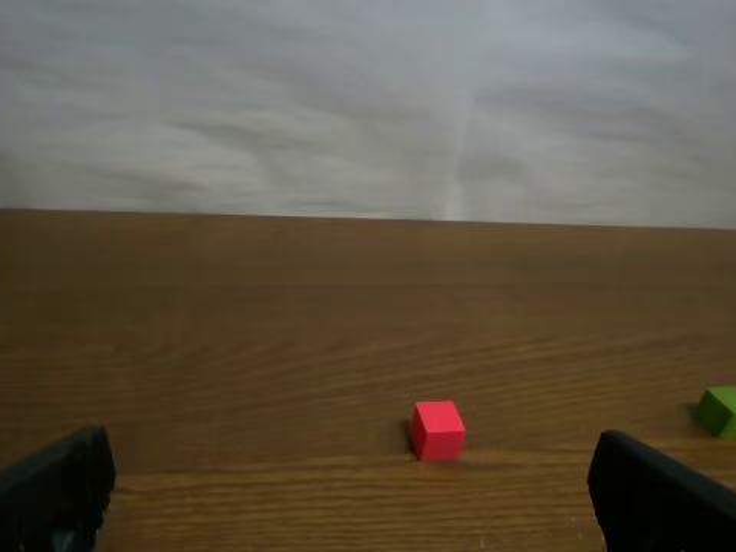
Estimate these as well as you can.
Q: To shift a digital zoom from framing the green cube at (732,413) to framing the red cube at (437,430), which horizontal direction must the view pan in the image, left or right? Answer in JSON.
A: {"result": "left"}
Q: A bar sliding in from the left side of the image would reach which one last, the green cube at (732,413) or the red cube at (437,430)? Answer in JSON.
A: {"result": "the green cube"}
